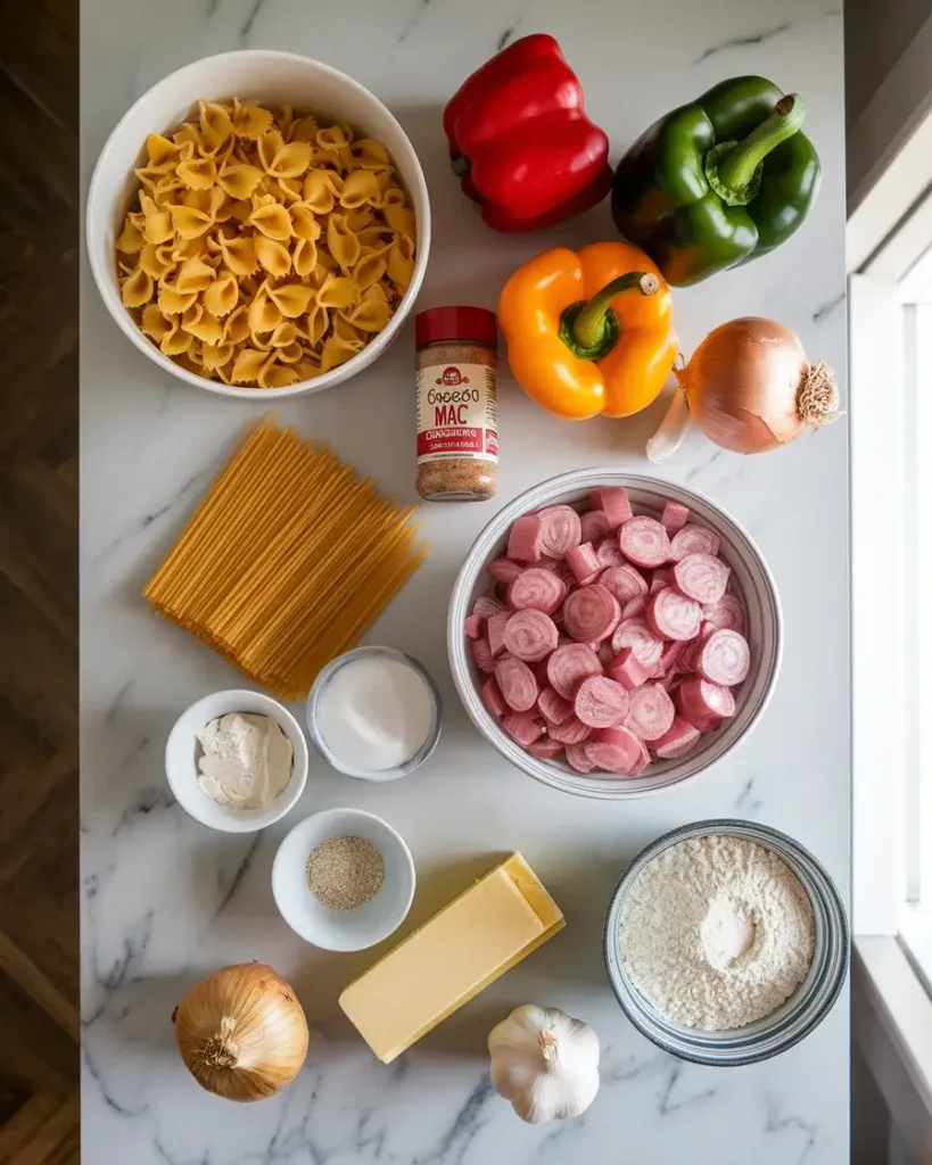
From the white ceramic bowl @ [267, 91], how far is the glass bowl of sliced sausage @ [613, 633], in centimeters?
about 34.7 centimeters
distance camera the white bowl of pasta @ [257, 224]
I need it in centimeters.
about 82.4 centimeters
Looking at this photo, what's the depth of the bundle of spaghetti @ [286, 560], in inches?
about 34.2 inches
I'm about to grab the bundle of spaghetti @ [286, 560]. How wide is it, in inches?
about 4.6 inches
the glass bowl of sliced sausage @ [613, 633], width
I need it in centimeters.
about 17.6 centimeters
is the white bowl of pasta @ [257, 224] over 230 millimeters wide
no
